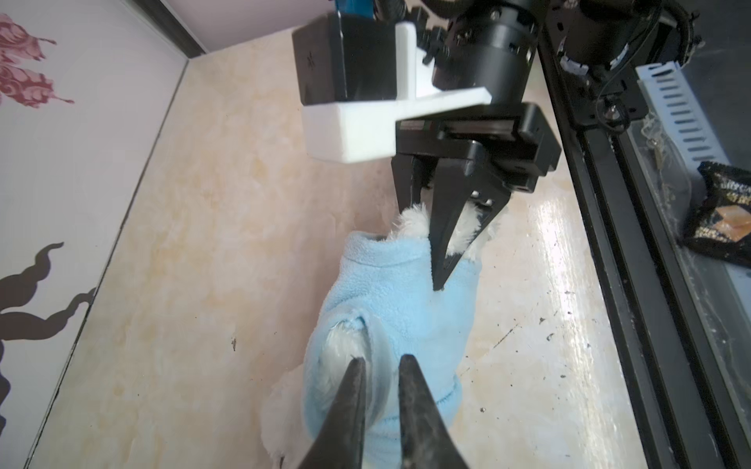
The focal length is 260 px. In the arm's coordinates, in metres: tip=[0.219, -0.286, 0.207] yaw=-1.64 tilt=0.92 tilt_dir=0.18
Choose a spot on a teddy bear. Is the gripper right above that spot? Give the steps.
Teddy bear: at (410, 221)
Going straight down, the gripper lands at: (395, 369)
Offset right in the image ≈ 0.007 m
Offset up in the image ≈ 0.074 m
Image right, in the arm's axes = (cos(yaw), sin(yaw)) = (cos(-1.64), sin(-1.64)) = (-0.069, -0.998)
Image up, in the arm's axes = (-sin(yaw), cos(yaw)) = (0.998, -0.069)
Move = offset right × image right + offset up × image up = 0.007 × (-0.069, -0.998) + 0.074 × (0.998, -0.069) = (0.073, -0.012) m
Goal = tip + move = (0.219, -0.286) + (0.073, -0.012) = (0.292, -0.298) m
Distance to move = √(0.073² + (-0.012)²) = 0.074 m
Lined up (within 0.02 m)? 0.074 ≥ 0.02, so no
